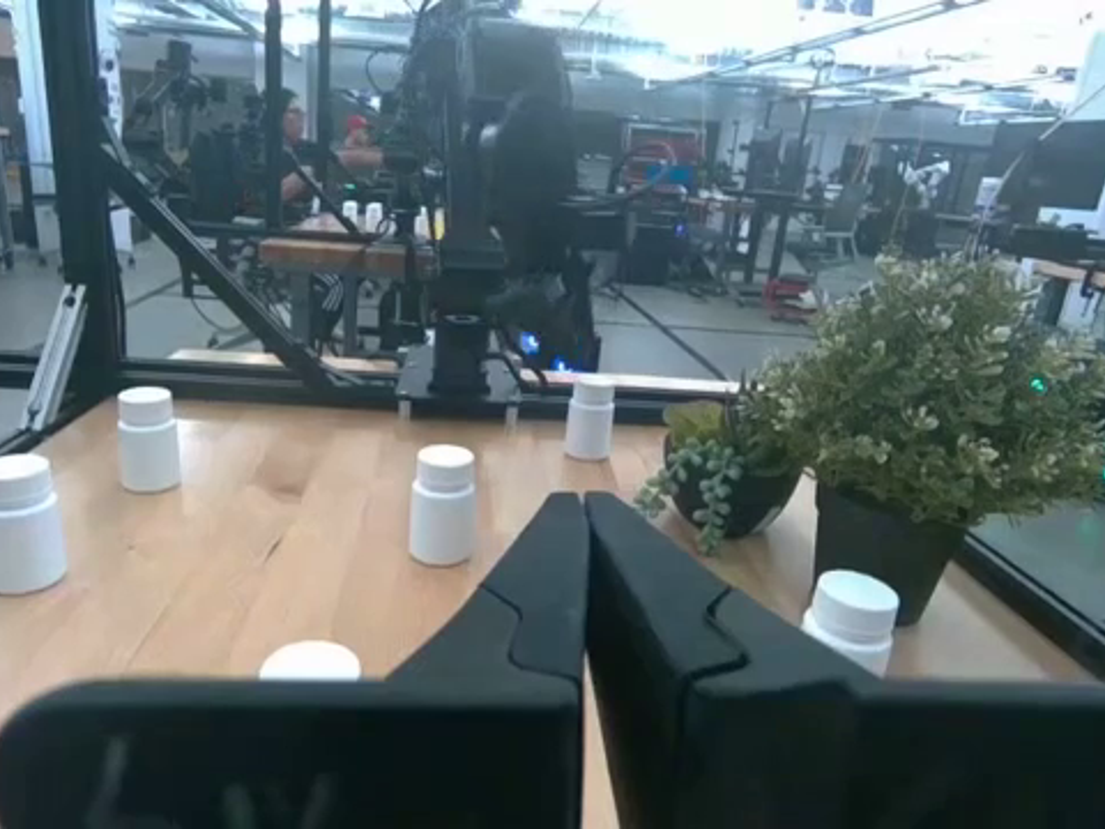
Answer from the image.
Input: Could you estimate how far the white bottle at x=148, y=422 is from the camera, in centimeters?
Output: 52.6 centimeters
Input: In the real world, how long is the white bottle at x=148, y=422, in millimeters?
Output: 75 millimeters
